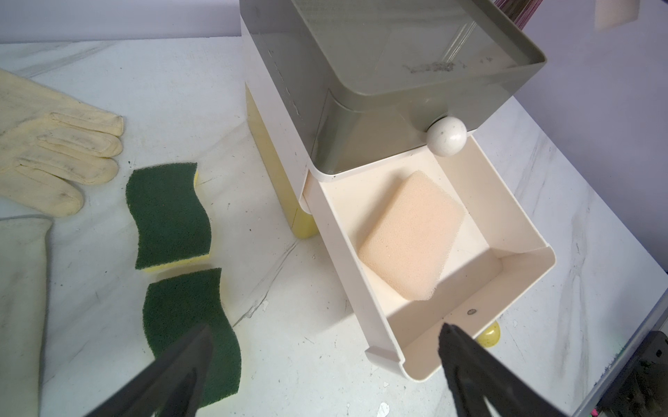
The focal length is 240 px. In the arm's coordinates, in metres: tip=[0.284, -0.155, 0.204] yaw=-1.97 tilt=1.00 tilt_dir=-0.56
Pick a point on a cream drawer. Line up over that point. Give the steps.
Cream drawer: at (524, 274)
Spot straight below the gripper: (288, 342)
Offset right in the picture ≈ 0.223 m
Offset up in the picture ≈ 0.055 m
Picture right, in the arm's axes = (cos(yaw), sin(yaw)) = (cos(-1.97), sin(-1.97)) = (-0.389, -0.921)
Picture up, in the arm's axes = (-sin(yaw), cos(yaw)) = (0.921, -0.389)
Move = offset right × picture right + offset up × picture up = 0.223 × (-0.389, -0.921) + 0.055 × (0.921, -0.389) = (-0.036, -0.227) m
Target = tip + move = (0.284, -0.155) + (-0.036, -0.227) = (0.248, -0.382) m
Distance to move = √((-0.036)² + (-0.227)²) = 0.230 m
Already lined up (within 0.02 m)? 0.230 ≥ 0.02, so no
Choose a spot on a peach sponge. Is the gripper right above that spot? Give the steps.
Peach sponge: at (412, 238)
Spot straight below the gripper: (288, 342)
Offset right in the picture ≈ 0.106 m
Offset up in the picture ≈ 0.084 m
Picture right, in the arm's axes = (cos(yaw), sin(yaw)) = (cos(-1.97), sin(-1.97)) = (-0.389, -0.921)
Picture up, in the arm's axes = (-sin(yaw), cos(yaw)) = (0.921, -0.389)
Move = offset right × picture right + offset up × picture up = 0.106 × (-0.389, -0.921) + 0.084 × (0.921, -0.389) = (0.036, -0.130) m
Target = tip + move = (0.284, -0.155) + (0.036, -0.130) = (0.320, -0.285) m
Distance to move = √(0.036² + (-0.130)²) = 0.135 m
Lined up (within 0.02 m)? 0.135 ≥ 0.02, so no
